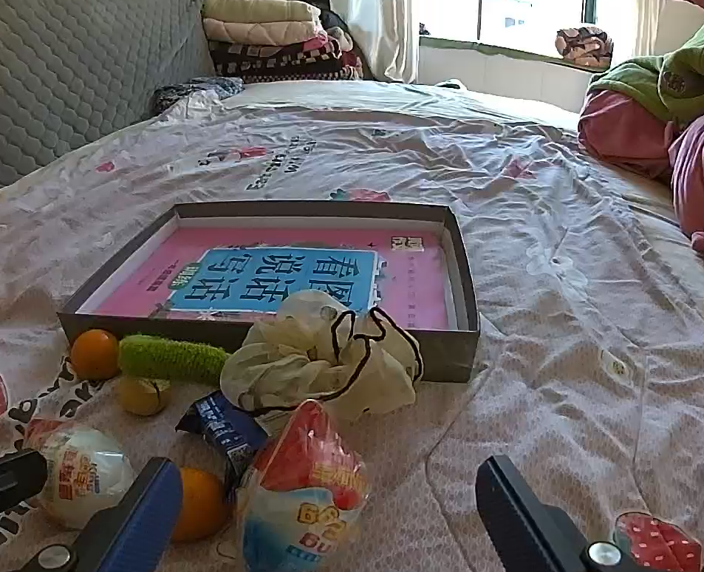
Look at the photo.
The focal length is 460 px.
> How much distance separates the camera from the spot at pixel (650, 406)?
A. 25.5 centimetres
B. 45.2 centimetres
A
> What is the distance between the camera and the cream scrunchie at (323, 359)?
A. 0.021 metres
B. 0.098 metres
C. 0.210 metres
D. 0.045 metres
C
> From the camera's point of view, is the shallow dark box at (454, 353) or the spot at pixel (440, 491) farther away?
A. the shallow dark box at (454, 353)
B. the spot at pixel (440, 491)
A
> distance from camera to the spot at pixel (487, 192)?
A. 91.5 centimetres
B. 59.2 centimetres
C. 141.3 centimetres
B
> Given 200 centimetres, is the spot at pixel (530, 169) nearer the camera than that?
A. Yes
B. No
A
